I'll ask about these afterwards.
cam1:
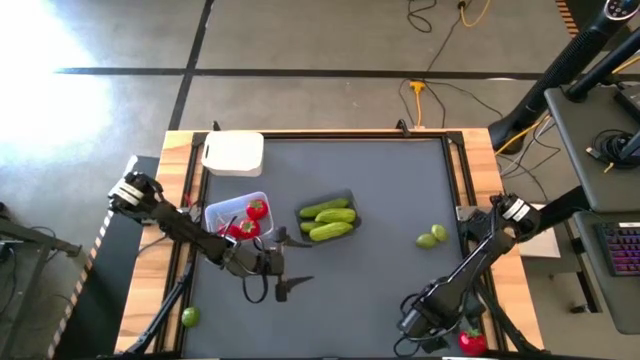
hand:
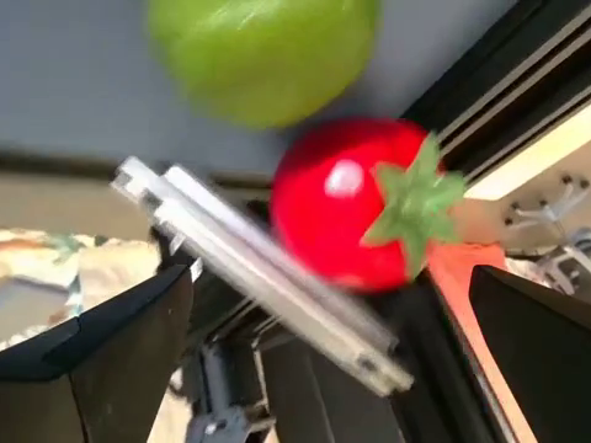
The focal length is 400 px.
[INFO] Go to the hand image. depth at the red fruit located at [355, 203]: 5.9 inches
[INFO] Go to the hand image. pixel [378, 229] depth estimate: 5.9 inches
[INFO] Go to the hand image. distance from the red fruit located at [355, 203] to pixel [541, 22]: 4.0 inches
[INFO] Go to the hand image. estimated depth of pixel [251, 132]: 7.1 inches
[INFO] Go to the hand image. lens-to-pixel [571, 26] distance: 5.9 inches
